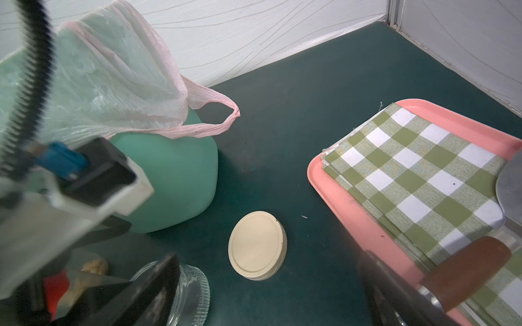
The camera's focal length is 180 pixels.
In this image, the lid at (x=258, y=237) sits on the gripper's left.
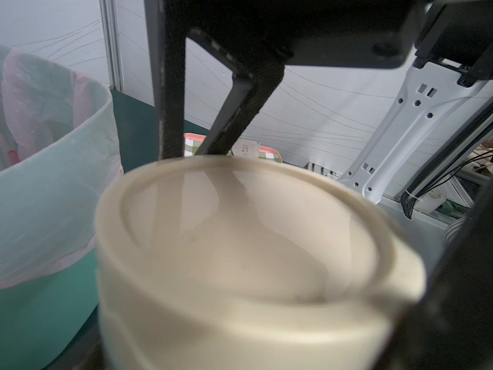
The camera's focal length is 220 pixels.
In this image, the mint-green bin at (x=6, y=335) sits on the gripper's left.
